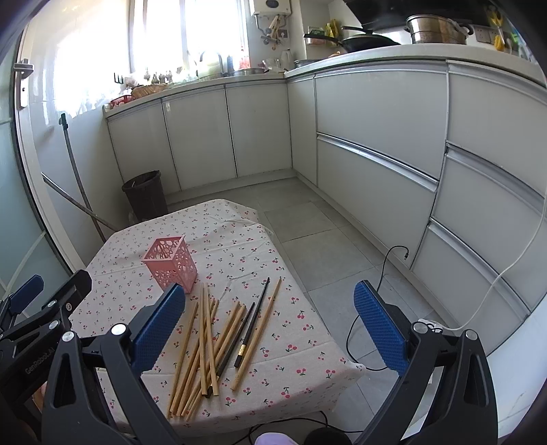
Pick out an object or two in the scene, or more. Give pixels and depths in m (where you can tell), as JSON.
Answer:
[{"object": "cherry-print tablecloth", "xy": [236, 240], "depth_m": 0.551}, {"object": "black cable", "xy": [382, 276]}, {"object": "pink perforated holder", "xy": [173, 264], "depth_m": 0.355}, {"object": "dark waste bin", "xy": [145, 195], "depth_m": 1.020}]

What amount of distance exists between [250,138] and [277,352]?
1.287 m

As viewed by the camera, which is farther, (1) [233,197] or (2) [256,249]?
(1) [233,197]

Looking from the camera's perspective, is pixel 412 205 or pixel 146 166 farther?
pixel 146 166

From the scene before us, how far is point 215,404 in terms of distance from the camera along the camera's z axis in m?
0.218

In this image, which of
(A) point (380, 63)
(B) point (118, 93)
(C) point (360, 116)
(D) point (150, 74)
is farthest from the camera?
(D) point (150, 74)

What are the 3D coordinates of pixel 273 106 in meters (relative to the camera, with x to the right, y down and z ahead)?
(0.022, -0.782, 1.229)

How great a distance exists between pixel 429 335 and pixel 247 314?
0.338m

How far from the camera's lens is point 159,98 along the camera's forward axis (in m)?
0.984

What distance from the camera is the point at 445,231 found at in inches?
16.89

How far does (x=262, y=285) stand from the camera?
0.416m

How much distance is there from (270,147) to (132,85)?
1358 mm

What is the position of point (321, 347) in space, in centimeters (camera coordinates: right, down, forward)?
(8.2, 19.3, 28.9)

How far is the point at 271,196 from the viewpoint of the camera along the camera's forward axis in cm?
134.5

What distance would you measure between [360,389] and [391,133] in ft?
2.464

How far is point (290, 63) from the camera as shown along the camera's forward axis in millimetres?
1392

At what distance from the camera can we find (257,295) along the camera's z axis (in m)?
0.396

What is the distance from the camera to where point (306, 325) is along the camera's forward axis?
328mm
